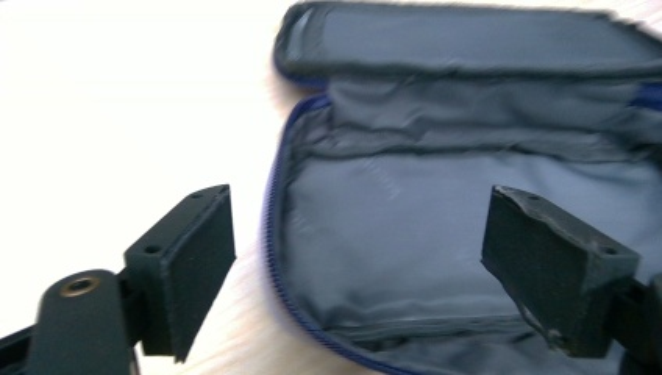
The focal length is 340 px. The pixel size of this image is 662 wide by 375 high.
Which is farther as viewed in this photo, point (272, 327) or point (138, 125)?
point (138, 125)

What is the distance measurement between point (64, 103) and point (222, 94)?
0.308 feet

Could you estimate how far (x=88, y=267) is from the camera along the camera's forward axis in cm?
15.9

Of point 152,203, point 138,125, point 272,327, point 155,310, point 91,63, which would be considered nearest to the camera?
point 155,310

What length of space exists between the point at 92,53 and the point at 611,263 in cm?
28.2

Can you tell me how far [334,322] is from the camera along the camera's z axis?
16.0cm

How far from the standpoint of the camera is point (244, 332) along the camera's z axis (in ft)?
0.486

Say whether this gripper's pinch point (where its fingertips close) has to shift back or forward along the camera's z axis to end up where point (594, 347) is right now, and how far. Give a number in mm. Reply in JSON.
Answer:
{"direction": "back", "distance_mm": 45}

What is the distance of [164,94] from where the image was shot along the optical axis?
0.678ft

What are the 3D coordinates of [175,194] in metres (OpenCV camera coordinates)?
(-0.081, 0.004, 0.177)

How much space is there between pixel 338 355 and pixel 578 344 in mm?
92

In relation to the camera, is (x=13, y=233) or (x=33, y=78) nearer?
(x=13, y=233)

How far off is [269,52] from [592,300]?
21.6cm

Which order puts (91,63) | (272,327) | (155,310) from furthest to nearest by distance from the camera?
1. (91,63)
2. (272,327)
3. (155,310)

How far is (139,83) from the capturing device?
21.1 cm

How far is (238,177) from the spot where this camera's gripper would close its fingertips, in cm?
9.2

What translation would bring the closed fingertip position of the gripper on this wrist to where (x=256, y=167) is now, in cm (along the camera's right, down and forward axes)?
(-5.0, -1.8, 7.1)

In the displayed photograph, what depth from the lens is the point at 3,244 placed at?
0.534ft

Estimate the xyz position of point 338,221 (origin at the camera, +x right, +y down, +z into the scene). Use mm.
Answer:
(4, 18, 187)

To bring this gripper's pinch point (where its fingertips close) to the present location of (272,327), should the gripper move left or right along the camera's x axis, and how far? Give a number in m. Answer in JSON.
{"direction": "left", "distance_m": 0.036}

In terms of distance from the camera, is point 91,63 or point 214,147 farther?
point 91,63

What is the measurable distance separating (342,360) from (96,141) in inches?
6.95

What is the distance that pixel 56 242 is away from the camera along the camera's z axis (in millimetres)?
164

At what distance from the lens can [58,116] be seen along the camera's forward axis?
0.649ft

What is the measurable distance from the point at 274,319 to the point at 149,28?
213mm

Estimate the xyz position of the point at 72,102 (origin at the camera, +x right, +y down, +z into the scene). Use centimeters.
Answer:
(-15.6, -5.2, 20.3)

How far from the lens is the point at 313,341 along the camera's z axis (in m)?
0.147
